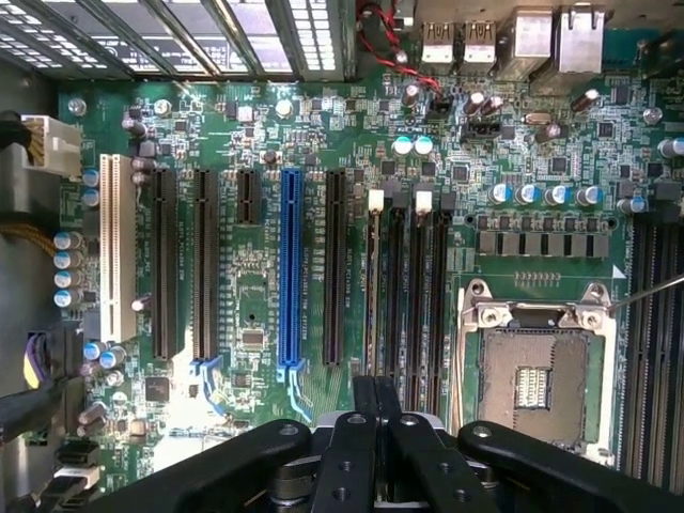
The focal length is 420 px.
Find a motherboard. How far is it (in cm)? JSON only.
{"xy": [293, 239], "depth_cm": 19.5}
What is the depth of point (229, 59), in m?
0.18
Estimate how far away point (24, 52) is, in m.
0.17
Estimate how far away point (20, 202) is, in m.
0.19
